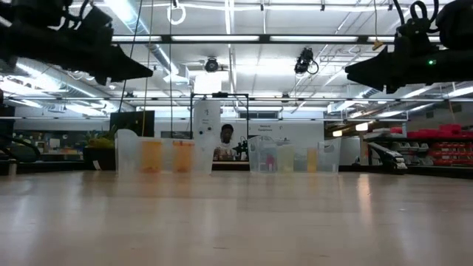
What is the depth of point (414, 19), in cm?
41.4
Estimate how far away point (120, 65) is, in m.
0.436
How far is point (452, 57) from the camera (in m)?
0.400
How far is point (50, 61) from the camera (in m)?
0.395
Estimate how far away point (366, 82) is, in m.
0.505
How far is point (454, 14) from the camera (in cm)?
41.0
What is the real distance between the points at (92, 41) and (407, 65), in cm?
47.6
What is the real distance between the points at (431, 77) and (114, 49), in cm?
54.6
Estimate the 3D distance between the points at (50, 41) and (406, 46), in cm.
55.5
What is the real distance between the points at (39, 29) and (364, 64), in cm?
55.0
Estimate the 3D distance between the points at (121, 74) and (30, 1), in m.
0.158
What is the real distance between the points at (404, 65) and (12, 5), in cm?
61.2
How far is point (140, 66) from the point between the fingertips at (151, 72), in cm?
2.5
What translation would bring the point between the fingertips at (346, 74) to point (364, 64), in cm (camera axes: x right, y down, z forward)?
1.1, -0.6, -4.8
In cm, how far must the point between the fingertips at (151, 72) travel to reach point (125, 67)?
5.0
